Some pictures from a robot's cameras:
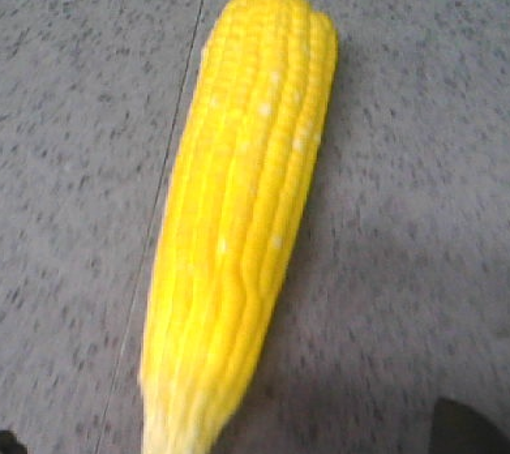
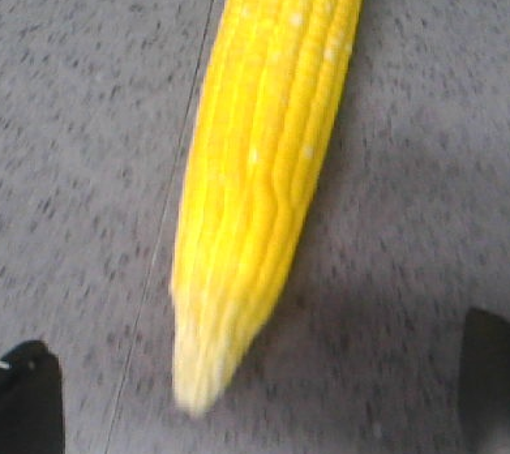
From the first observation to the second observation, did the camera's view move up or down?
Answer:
down
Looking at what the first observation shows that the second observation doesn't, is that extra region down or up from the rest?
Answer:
up
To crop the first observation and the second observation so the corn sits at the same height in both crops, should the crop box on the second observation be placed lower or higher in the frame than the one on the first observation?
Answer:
higher
